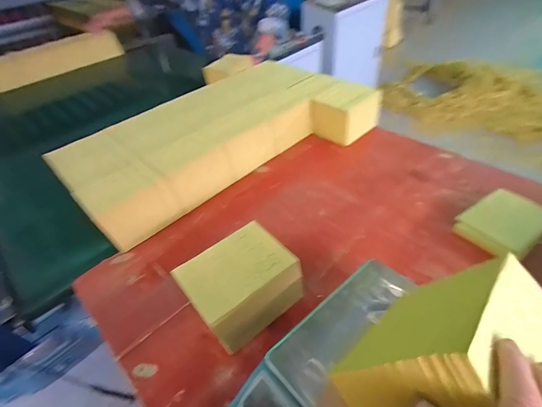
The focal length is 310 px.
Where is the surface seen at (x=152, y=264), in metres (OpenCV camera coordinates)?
(-0.249, 0.129, 0.643)

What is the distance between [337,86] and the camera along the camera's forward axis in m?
0.962

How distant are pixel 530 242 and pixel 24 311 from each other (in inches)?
38.17

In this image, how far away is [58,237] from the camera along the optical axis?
101.6cm

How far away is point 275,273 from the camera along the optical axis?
0.462 meters

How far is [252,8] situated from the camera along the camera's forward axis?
1336 millimetres

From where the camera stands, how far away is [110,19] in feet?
5.578

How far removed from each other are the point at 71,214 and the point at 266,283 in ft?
2.763

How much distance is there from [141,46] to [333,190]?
1.936 m

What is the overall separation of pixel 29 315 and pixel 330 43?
2354 millimetres

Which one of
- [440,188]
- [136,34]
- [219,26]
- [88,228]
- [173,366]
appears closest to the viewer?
[173,366]

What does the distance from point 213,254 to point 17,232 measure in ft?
2.768

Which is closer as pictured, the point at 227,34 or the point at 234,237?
the point at 234,237

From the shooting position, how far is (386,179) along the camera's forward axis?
0.775 meters

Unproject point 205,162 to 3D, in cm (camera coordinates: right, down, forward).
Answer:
(-16.5, -10.3, 77.2)

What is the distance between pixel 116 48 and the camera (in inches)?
71.14

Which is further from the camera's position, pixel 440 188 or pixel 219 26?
pixel 219 26

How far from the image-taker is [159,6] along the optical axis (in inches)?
71.87

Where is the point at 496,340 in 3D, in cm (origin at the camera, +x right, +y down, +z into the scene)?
(16.0, 9.7, 21.7)

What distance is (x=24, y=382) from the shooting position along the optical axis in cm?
100.7

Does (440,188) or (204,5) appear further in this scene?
(204,5)

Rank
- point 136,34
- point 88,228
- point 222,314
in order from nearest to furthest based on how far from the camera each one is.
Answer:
point 222,314 → point 88,228 → point 136,34

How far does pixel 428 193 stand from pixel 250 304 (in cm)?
52.7
